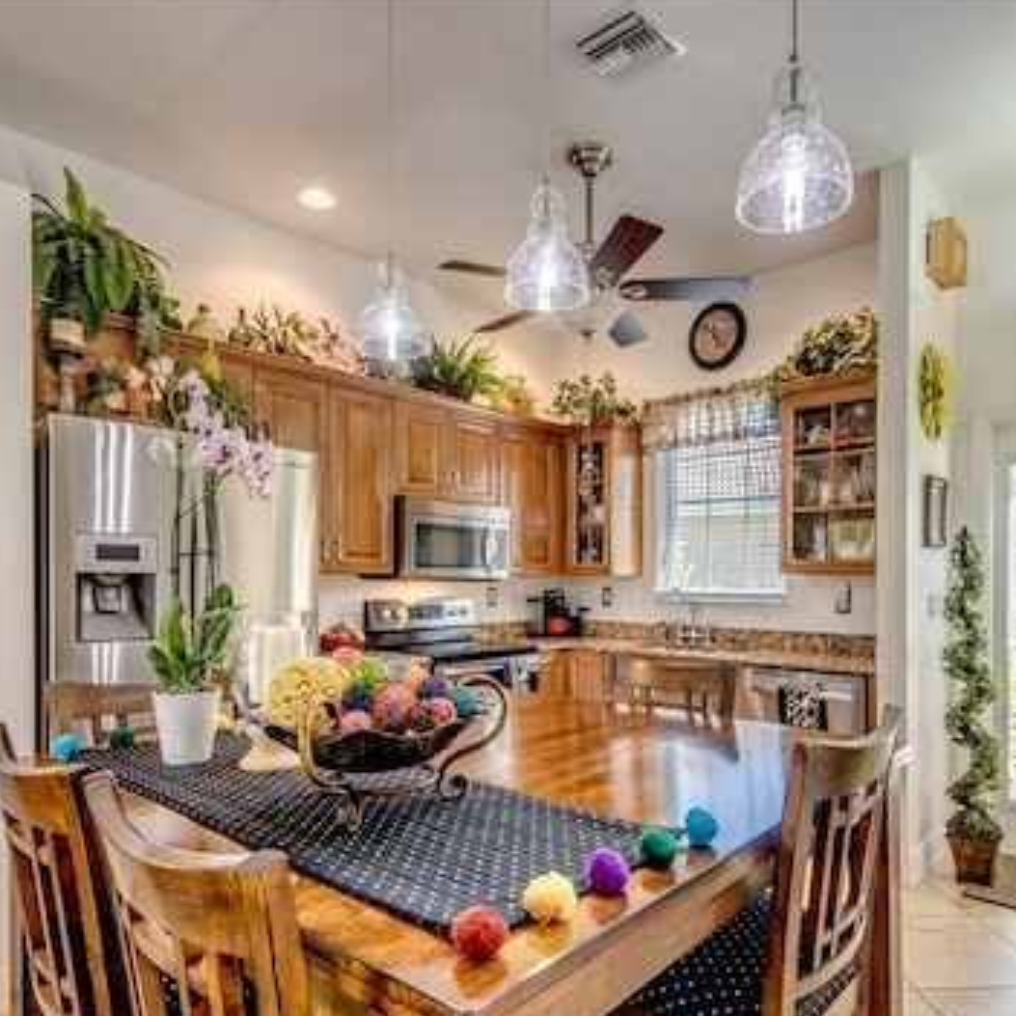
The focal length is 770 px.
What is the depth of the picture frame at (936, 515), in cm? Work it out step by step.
Edges: (935, 475), (935, 548)
Physical size ≈ 33.0 cm
Size in pixels = 548 - 475 = 73 px
Distance from the camera = focal length × physical size / size in pixels = 770 × 33.0 / 73 = 348.1 cm
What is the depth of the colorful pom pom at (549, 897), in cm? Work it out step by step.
Edges: (521, 898), (578, 898)
Physical size ≈ 6.7 cm
Size in pixels = 578 - 521 = 57 px
Distance from the camera = focal length × physical size / size in pixels = 770 × 6.7 / 57 = 90.5 cm
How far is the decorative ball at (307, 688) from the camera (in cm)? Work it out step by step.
Edges: (266, 721), (344, 666)
Physical size ≈ 16.7 cm
Size in pixels = √((344 - 266)² + (721 - 666)²) = 95 px
Distance from the camera = focal length × physical size / size in pixels = 770 × 16.7 / 95 = 135.4 cm
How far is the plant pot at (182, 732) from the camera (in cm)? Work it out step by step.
Edges: (188, 690), (188, 765)
Physical size ≈ 15.6 cm
Size in pixels = 765 - 690 = 75 px
Distance from the camera = focal length × physical size / size in pixels = 770 × 15.6 / 75 = 160.2 cm
